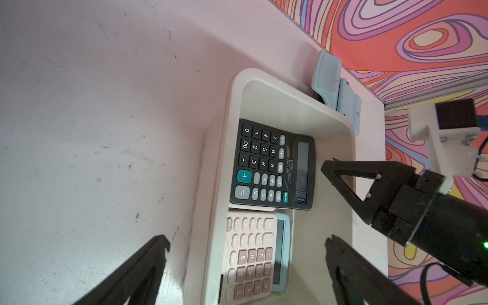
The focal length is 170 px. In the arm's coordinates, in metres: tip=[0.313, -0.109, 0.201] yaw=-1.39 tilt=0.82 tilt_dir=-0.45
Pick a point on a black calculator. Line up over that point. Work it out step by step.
Black calculator: pixel (273, 176)
Going straight down, the gripper lands at: (213, 227)
Gap right in the image ≈ 0.128 m
Gap up in the image ≈ 0.040 m
Image right, in the arm's axes = (cos(yaw), sin(yaw)) = (cos(-1.39), sin(-1.39)) = (0.180, -0.984)
Image up, in the arm's axes = (-sin(yaw), cos(yaw)) = (0.984, 0.180)
Move = gap right × image right + gap up × image up = 0.128 × (0.180, -0.984) + 0.040 × (0.984, 0.180) = (0.062, -0.119) m
New position = tip + move = (0.313, -0.109) + (0.062, -0.119) = (0.375, -0.228) m
Distance to move = √(0.062² + (-0.119)²) = 0.134 m
Already lined up (within 0.02 m)? 0.134 ≥ 0.02, so no
